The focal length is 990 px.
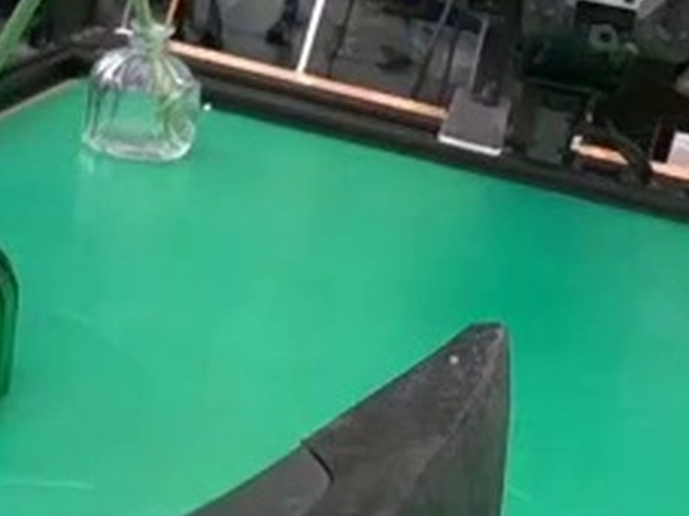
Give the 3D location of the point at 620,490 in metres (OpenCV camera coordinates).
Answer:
(0.116, 0.099, 0.410)

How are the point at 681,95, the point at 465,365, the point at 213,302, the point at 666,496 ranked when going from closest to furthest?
the point at 465,365
the point at 666,496
the point at 213,302
the point at 681,95

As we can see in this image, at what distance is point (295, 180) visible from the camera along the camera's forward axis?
66.1 centimetres

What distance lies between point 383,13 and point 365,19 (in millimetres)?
25

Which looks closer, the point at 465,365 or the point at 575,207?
the point at 465,365

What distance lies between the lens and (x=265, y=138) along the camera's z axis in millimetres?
724

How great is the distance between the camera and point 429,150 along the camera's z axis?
2.519ft

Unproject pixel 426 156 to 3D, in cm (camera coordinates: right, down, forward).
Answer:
(6.5, -7.9, 77.1)

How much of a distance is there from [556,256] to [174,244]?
24.0 cm

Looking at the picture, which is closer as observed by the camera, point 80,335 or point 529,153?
point 80,335

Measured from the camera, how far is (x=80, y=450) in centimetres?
38.2

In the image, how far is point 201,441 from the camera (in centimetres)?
39.7

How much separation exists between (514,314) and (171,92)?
268 mm

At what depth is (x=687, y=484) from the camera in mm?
421

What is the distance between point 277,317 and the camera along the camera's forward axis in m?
0.49

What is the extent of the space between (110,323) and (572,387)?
0.21 meters

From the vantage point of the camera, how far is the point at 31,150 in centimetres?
62.3

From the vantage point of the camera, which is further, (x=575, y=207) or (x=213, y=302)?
(x=575, y=207)

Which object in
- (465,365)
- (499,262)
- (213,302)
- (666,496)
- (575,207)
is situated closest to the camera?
(465,365)

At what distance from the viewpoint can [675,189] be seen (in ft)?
2.55

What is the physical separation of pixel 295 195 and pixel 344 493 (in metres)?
0.57

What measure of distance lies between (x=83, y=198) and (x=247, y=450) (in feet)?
0.75

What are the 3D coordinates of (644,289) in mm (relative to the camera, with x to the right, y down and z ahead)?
(191, 22, 612)
